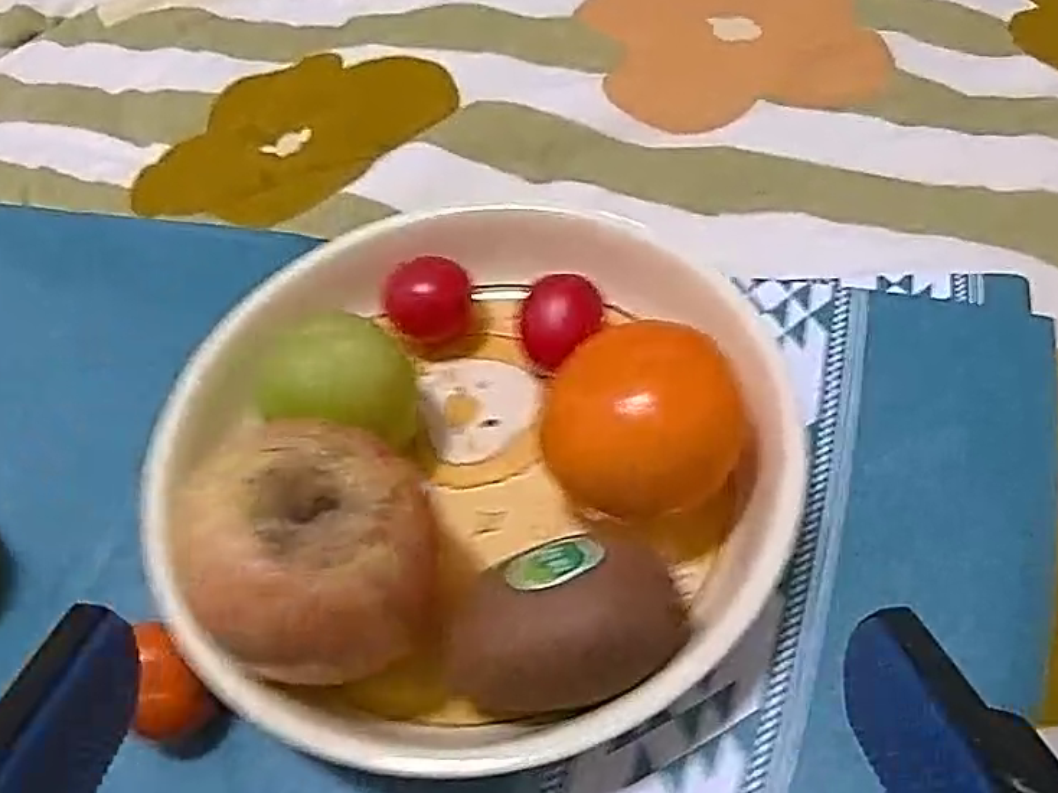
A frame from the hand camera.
Prompt: What's the grasp width for the kiwi @ (564, 620)? Answer in centimeters.
Response: About 4.3 centimeters across.

Prompt: Tell me how long the kiwi @ (564, 620) is, end to end. Answer in centimeters.
Response: I'd put the kiwi @ (564, 620) at 6.3 centimeters.

Prompt: How far is the big apple @ (303, 550) from the green apple @ (338, 374)? Answer in centimeters.
Response: It's about 7.0 centimeters.

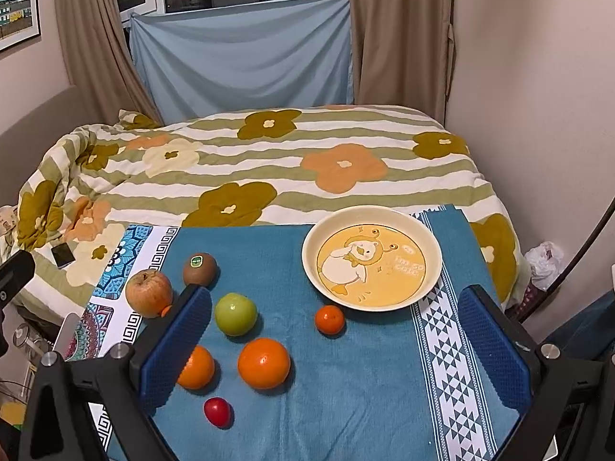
Prompt: What's the grasp width for the small mandarin @ (330, 319)? Answer in centimeters.
Response: About 3.8 centimeters across.

Prompt: How far is the small mandarin @ (330, 319) from the blue towel-covered desk @ (356, 428)? Answer in centimeters.
Response: It's about 13.8 centimeters.

